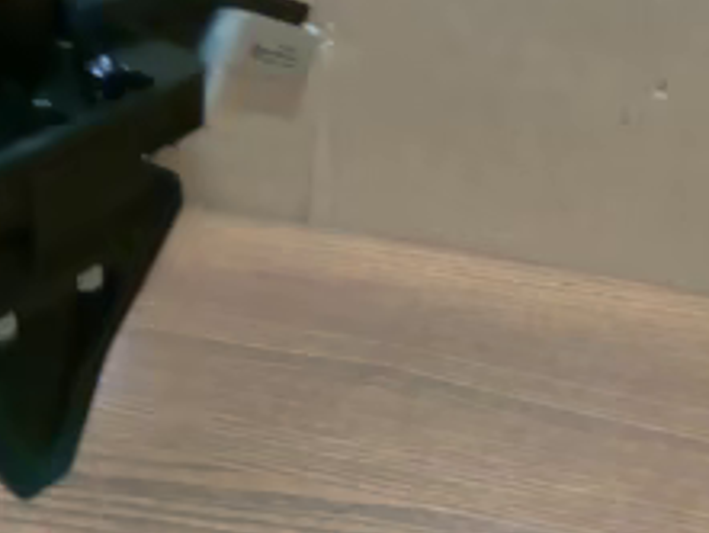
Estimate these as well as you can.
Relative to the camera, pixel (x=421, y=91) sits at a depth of 61.2 centimeters.
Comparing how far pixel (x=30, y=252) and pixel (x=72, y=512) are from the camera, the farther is pixel (x=72, y=512).
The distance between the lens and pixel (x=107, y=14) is 20.4 centimeters.
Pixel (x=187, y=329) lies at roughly 52.6 centimeters from the camera.
